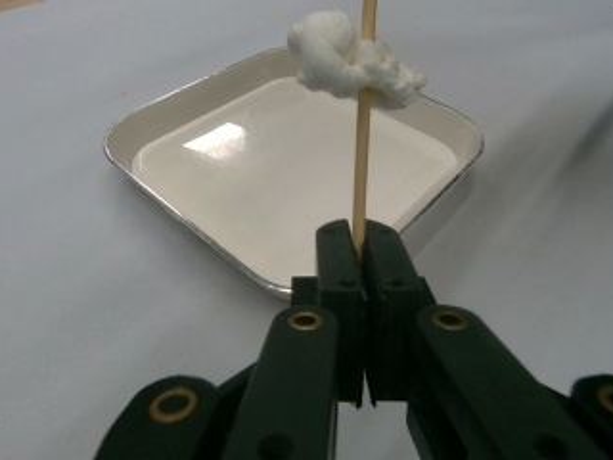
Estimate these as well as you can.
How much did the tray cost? I can't tell its price from what I see.
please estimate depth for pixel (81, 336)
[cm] ~15.3 cm
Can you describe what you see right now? My black gripper is holding a thin wooden stick with a lumpy white material on it, in front of an empty, shallow white tray on a pale surface.
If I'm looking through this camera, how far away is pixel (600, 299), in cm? ~17.0 cm
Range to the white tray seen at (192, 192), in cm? ~20.2 cm
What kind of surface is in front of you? A plain, pale grey surface.
